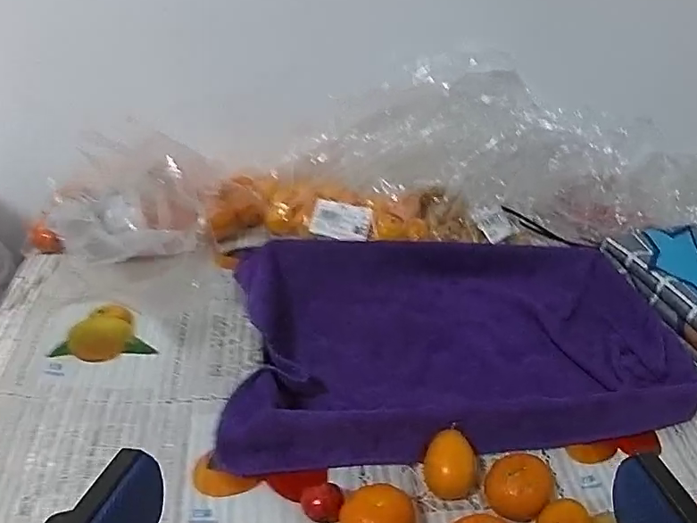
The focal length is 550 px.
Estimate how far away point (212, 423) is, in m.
0.34
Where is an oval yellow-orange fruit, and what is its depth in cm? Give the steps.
Location: (451, 463)
Endpoints: (450, 430), (450, 501)
Span in the image = 501 - 430 = 71 px
Physical span: about 4.2 cm
Depth = focal length * physical span / span in the image = 550 * 4.2 / 71 = 32.5 cm
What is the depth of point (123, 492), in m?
0.09
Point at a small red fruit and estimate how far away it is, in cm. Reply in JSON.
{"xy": [320, 501], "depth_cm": 28.8}
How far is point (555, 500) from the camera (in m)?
0.29
